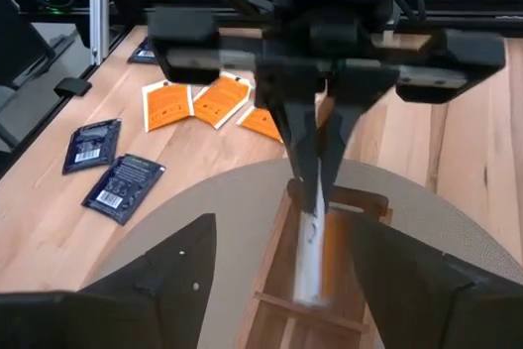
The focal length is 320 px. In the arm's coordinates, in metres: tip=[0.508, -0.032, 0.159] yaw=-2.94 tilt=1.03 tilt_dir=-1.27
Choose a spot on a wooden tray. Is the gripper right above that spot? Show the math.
Wooden tray: pixel (283, 324)
Where the gripper would land: (296, 280)
Offset right in the picture ≈ -0.016 m
Offset up in the picture ≈ 0.002 m
Picture right, in the arm's axes = (cos(yaw), sin(yaw)) = (cos(-2.94), sin(-2.94)) = (-0.980, -0.200)
Picture up, in the arm's axes = (-sin(yaw), cos(yaw)) = (0.200, -0.980)
Move = offset right × picture right + offset up × picture up = -0.016 × (-0.980, -0.200) + 0.002 × (0.200, -0.980) = (0.016, 0.001) m
Target = tip + move = (0.508, -0.032) + (0.016, 0.001) = (0.524, -0.031) m
Length of the move = √(0.016² + 0.001²) = 0.016 m
Lined up (within 0.02 m)? 0.016 < 0.02, so yes
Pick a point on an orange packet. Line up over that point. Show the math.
Orange packet: pixel (166, 96)
Where the gripper would land: (296, 280)
Offset right in the picture ≈ -0.154 m
Offset up in the picture ≈ 0.282 m
Picture right, in the arm's axes = (cos(yaw), sin(yaw)) = (cos(-2.94), sin(-2.94)) = (-0.980, -0.200)
Picture up, in the arm's axes = (-sin(yaw), cos(yaw)) = (0.200, -0.980)
Move = offset right × picture right + offset up × picture up = -0.154 × (-0.980, -0.200) + 0.282 × (0.200, -0.980) = (0.207, -0.246) m
Target = tip + move = (0.508, -0.032) + (0.207, -0.246) = (0.715, -0.278) m
Length of the move = √(0.207² + (-0.246)²) = 0.322 m
Already lined up (within 0.02 m)? 0.322 ≥ 0.02, so no
